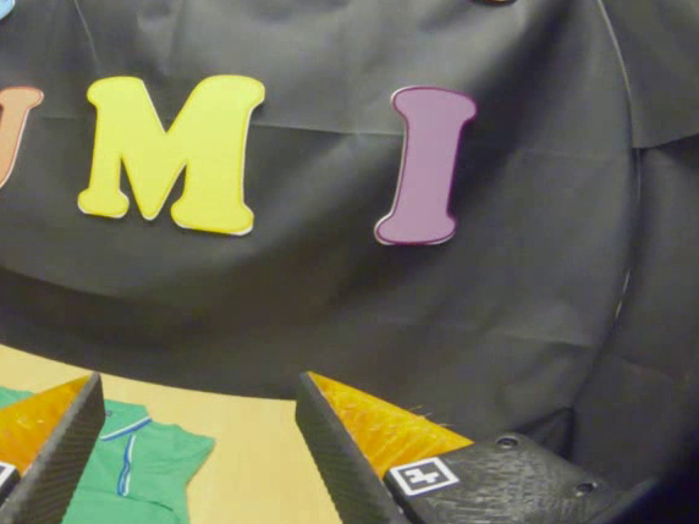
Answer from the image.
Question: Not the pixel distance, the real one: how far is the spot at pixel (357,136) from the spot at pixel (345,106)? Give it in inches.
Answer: ~2.5 inches

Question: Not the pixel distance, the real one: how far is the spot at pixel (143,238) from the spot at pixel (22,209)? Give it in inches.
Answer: ~11.1 inches

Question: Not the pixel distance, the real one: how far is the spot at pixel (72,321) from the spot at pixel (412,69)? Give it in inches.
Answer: ~34.2 inches

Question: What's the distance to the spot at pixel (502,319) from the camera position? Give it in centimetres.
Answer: ~69.8 centimetres

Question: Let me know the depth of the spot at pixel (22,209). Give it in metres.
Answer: ~0.561 metres

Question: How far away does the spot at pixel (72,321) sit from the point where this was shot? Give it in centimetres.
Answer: ~63.6 centimetres

